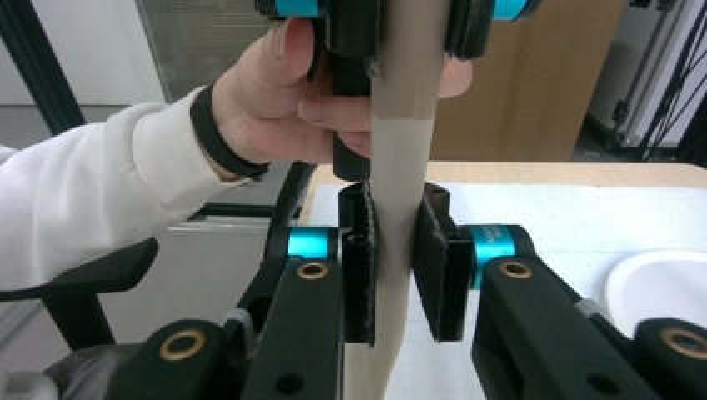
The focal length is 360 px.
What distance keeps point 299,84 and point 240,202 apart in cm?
156.2

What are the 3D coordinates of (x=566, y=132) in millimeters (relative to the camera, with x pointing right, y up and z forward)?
(1100, 346, 1862)

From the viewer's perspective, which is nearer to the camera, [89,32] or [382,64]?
[382,64]

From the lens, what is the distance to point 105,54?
2.275 metres

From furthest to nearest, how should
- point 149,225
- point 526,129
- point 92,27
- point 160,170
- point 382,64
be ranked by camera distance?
1. point 92,27
2. point 526,129
3. point 149,225
4. point 160,170
5. point 382,64

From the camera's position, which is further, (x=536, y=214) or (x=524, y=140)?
(x=524, y=140)

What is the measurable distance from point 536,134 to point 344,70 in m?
1.970

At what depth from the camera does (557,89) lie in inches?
68.66

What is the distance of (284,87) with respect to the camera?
176 millimetres

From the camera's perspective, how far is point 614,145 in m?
1.944

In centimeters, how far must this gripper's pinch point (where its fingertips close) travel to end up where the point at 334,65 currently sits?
9.8

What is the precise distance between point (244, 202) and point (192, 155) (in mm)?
1475

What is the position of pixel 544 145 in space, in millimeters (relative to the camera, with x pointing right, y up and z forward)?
(1011, 283, 1907)

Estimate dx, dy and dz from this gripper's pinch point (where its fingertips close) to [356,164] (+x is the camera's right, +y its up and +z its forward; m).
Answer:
(-0.007, 0.025, 0.083)

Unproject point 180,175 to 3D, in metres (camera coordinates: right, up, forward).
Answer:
(-0.117, 0.016, 0.245)

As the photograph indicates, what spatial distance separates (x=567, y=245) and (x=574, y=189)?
5.09 inches

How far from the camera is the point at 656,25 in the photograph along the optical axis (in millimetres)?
1697

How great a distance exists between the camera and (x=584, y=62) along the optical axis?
167.3 cm

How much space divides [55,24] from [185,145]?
2785mm

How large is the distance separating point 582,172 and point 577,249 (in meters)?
0.206

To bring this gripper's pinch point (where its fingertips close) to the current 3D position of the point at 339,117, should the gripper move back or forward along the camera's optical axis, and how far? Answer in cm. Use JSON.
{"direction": "forward", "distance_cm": 5.8}

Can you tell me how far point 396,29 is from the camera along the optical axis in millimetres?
83

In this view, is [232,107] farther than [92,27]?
No

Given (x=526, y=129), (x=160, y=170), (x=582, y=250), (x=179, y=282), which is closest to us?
(x=160, y=170)

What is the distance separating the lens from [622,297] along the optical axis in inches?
12.03

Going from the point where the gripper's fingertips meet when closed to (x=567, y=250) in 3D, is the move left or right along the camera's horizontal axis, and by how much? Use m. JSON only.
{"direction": "right", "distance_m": 0.214}

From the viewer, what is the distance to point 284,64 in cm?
13.5
